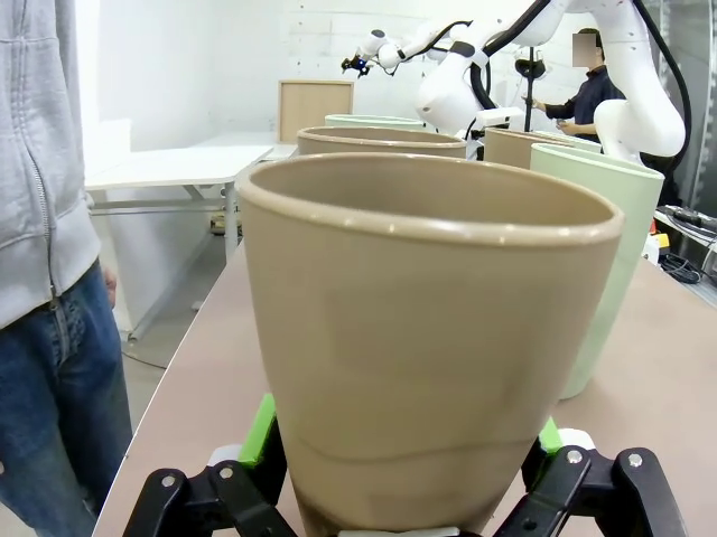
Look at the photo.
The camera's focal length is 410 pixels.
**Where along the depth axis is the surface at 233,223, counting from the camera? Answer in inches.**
49.0 in

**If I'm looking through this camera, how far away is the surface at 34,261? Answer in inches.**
12.2 in

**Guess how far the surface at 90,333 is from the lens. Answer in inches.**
17.0 in

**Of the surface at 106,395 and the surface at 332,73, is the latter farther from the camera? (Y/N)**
Y

